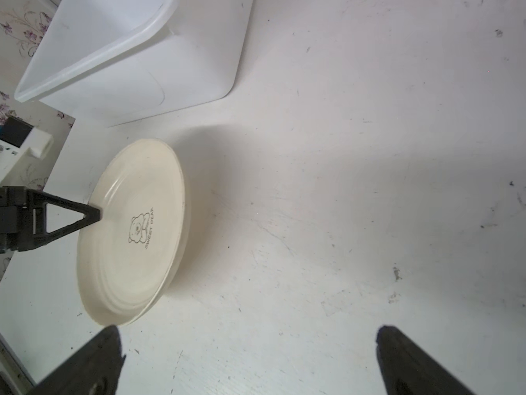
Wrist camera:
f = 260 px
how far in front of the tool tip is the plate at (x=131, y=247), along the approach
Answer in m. 0.210 m
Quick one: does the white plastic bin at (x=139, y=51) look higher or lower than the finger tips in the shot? higher
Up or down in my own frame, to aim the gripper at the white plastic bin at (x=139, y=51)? up
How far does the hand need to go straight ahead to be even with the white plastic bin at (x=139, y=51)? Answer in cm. 29.6 cm
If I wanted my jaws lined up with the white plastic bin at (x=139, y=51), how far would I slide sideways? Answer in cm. left: 13.2 cm
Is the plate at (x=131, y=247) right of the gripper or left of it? left
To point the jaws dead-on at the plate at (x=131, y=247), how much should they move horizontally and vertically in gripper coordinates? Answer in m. left: 0.149 m / down: 0.127 m
